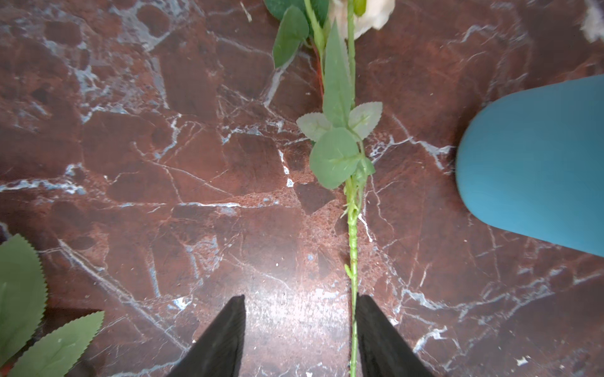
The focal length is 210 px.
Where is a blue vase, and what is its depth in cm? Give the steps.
Location: (529, 165)
Edge pixels: (529, 90), (529, 236)
Apparent span = 236 - 90 = 146 px
True span ~ 9.2 cm
Depth = focal length * true span / apparent span = 210 * 9.2 / 146 = 13.2 cm
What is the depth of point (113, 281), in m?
0.156
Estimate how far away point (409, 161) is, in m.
0.172
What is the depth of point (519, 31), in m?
0.168
